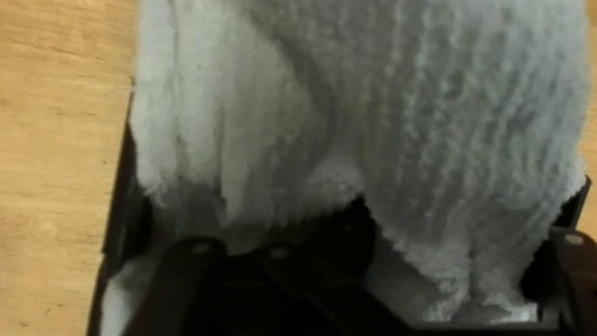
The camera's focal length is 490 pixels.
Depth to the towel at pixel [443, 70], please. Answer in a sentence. The estimated depth of the towel at pixel [443, 70] from the camera is 10.8 cm.
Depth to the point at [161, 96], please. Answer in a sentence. The estimated depth of the point at [161, 96] from the camera is 13.0 cm.
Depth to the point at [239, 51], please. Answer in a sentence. The estimated depth of the point at [239, 51] from the camera is 12.4 cm.
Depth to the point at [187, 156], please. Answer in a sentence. The estimated depth of the point at [187, 156] from the camera is 13.4 cm.
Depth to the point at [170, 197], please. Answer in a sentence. The estimated depth of the point at [170, 197] from the camera is 13.8 cm.
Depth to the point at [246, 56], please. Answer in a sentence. The estimated depth of the point at [246, 56] from the camera is 12.4 cm.
